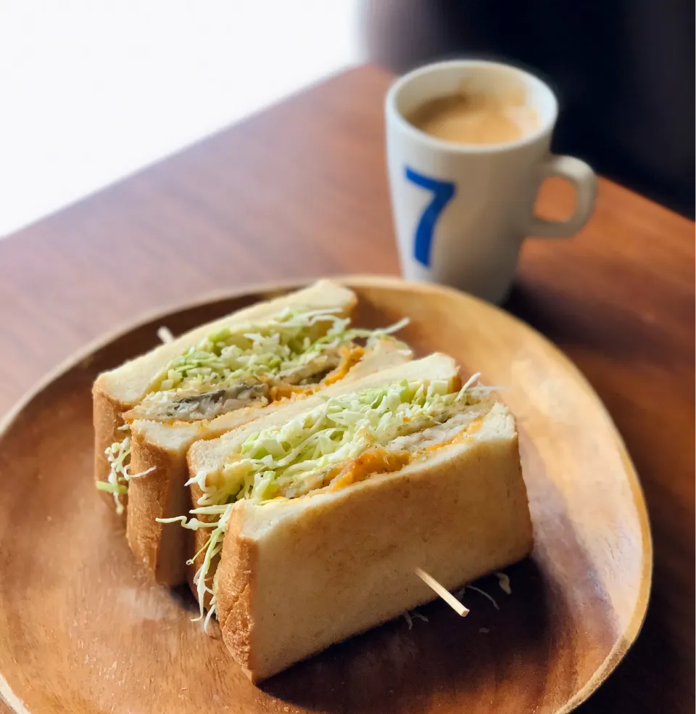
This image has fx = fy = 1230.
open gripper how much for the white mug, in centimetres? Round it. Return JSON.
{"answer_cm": 9}
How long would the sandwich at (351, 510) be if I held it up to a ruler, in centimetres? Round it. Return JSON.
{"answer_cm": 12}
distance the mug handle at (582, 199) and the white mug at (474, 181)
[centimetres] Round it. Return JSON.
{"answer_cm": 6}
